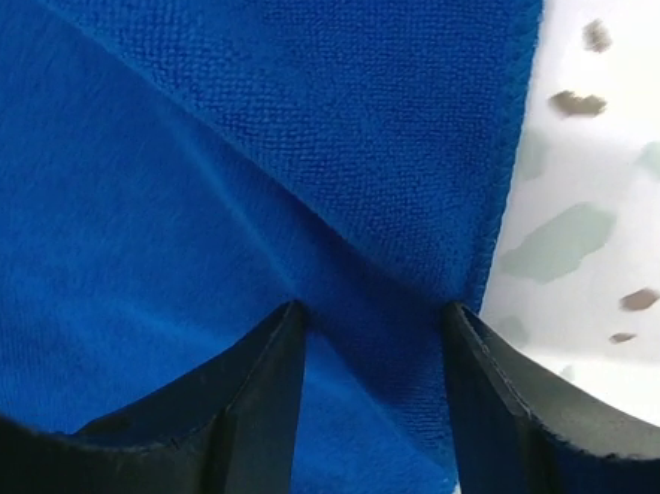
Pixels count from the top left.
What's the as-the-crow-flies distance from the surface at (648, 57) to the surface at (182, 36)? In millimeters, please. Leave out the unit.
90

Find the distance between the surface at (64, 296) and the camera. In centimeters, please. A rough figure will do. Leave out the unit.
16

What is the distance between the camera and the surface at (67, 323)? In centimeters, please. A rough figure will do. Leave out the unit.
17

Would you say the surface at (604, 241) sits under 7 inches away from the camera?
yes

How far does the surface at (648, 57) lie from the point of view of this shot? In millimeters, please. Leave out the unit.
105

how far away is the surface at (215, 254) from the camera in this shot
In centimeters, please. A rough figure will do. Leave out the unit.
15

